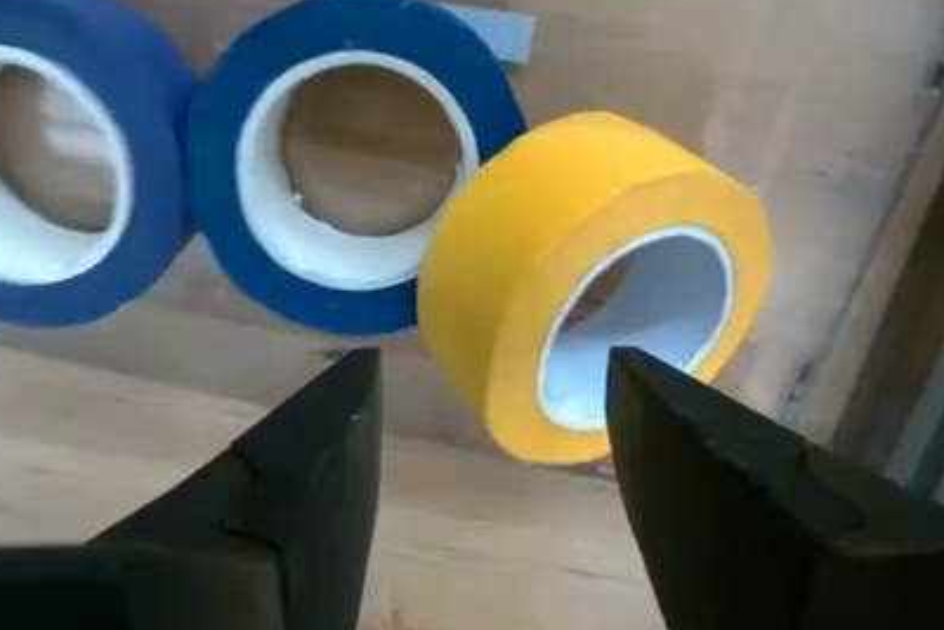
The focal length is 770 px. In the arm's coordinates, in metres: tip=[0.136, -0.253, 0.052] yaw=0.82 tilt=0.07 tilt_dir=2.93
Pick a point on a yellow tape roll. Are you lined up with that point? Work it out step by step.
Yellow tape roll: at (593, 197)
Spot straight below the gripper: (498, 331)
Offset right in the picture: about 0.014 m
Offset up in the picture: about 0.021 m
Picture right, in the arm's axes = (cos(yaw), sin(yaw)) = (cos(0.82), sin(0.82)) = (0.682, 0.731)
Picture up, in the arm's axes = (-sin(yaw), cos(yaw)) = (-0.731, 0.682)
Move = offset right * picture right + offset up * picture up = 0.014 * (0.682, 0.731) + 0.021 * (-0.731, 0.682) = (-0.006, 0.025) m
New position = tip + move = (0.136, -0.253) + (-0.006, 0.025) = (0.130, -0.228) m
Distance to move = sqrt((-0.006)^2 + 0.025^2) = 0.026 m
Lined up (within 0.02 m)? 0.026 >= 0.02, so no
